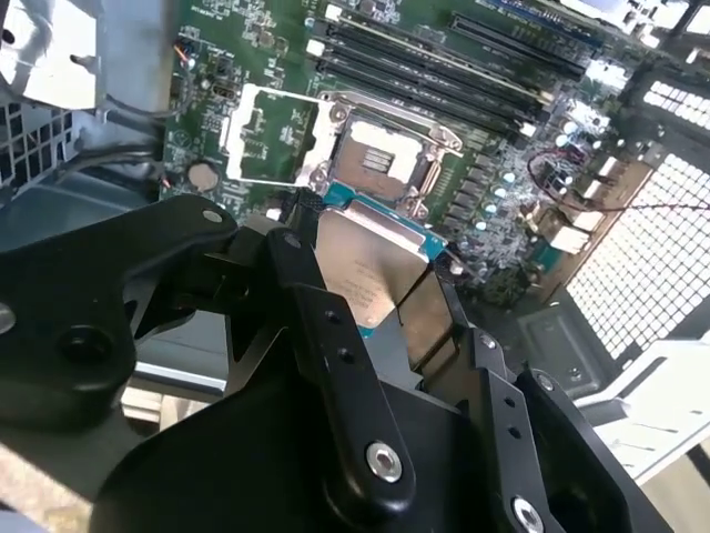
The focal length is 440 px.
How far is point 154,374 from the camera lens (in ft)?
0.698

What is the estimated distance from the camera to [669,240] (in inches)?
9.99

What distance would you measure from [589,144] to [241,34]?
0.790ft

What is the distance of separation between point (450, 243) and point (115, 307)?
0.987 feet

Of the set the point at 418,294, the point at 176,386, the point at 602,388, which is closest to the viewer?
the point at 418,294

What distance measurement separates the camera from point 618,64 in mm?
275

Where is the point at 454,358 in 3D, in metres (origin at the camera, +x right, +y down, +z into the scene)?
(0.027, 0.025, 0.117)

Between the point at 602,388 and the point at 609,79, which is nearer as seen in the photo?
the point at 602,388

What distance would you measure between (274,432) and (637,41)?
24.5 cm

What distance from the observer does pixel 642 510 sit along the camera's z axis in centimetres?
8.3

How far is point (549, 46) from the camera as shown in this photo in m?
0.268

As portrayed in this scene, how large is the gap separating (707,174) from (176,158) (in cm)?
32.9

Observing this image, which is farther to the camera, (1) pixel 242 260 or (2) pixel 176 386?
(2) pixel 176 386

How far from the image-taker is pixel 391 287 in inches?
6.08

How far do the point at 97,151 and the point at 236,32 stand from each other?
0.467ft

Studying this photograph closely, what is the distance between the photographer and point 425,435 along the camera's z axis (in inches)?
3.14

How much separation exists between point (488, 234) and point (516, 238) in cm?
2.3

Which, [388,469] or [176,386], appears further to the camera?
[176,386]

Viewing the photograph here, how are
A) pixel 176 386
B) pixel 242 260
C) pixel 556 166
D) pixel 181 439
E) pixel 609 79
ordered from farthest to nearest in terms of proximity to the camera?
pixel 556 166, pixel 609 79, pixel 176 386, pixel 242 260, pixel 181 439

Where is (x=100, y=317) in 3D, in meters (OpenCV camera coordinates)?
(-0.038, 0.008, 0.065)

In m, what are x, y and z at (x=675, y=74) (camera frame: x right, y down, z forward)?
(0.187, -0.111, 0.253)

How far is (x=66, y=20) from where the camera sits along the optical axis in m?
0.187

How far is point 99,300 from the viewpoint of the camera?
0.067 metres
